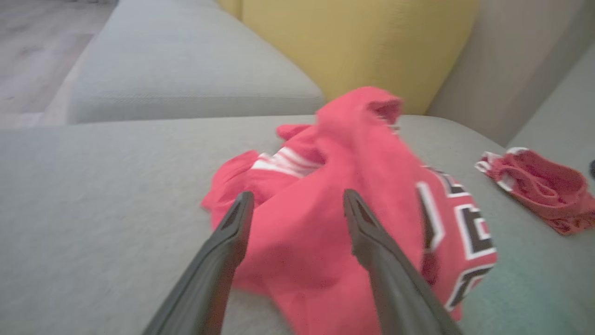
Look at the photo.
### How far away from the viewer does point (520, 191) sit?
The camera sees point (520, 191) at a depth of 31 centimetres.

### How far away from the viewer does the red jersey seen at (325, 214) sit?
The camera sees the red jersey seen at (325, 214) at a depth of 13 centimetres.

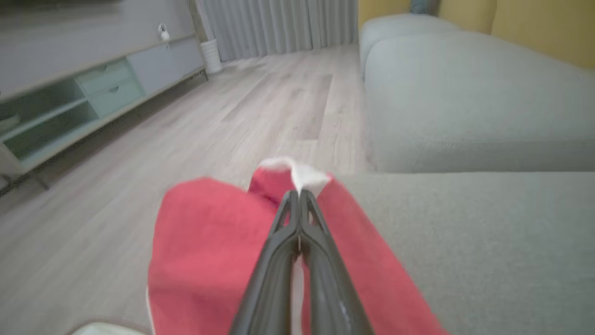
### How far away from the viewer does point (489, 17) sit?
The camera sees point (489, 17) at a depth of 111 centimetres.

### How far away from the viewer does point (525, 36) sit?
The camera sees point (525, 36) at a depth of 86 centimetres.

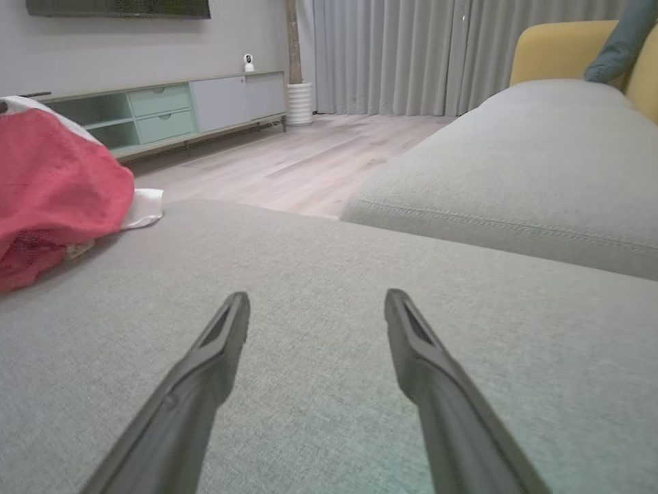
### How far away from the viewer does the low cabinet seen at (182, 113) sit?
The camera sees the low cabinet seen at (182, 113) at a depth of 224 centimetres.

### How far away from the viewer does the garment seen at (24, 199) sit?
The camera sees the garment seen at (24, 199) at a depth of 28 centimetres.

